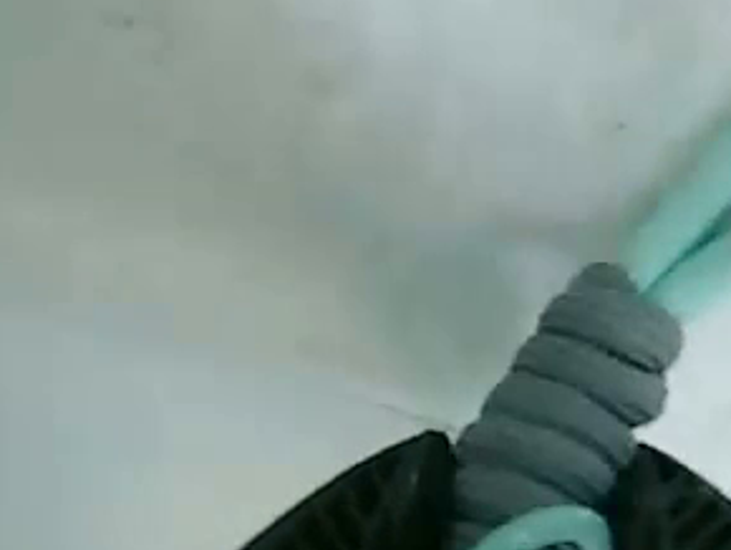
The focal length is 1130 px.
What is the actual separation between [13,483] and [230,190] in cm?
8.0

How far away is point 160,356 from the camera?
16.3 cm

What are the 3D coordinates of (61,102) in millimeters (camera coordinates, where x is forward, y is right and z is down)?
(138, -34, -19)

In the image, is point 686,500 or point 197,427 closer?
point 686,500

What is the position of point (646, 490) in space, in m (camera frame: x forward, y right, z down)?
(0.116, 0.029, 0.023)

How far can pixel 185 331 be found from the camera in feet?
0.518

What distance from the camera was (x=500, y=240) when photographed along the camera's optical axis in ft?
0.430

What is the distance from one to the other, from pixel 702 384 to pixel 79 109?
0.080 metres

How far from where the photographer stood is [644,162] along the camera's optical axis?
4.65 inches

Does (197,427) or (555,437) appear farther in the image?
(197,427)

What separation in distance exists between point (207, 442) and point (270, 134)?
0.058 m

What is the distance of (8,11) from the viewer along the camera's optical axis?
13.2 cm

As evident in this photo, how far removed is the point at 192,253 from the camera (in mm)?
148

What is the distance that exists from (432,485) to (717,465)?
0.045 m

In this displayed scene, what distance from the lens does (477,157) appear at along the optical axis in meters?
0.125

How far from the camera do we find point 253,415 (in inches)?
6.49

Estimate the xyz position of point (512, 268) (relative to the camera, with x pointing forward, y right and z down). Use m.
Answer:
(0.133, 0.017, -0.001)

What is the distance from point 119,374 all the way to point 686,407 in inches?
3.14

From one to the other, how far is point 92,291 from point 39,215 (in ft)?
0.041

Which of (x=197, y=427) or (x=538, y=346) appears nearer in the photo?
(x=538, y=346)

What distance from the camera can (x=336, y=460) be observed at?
0.544ft
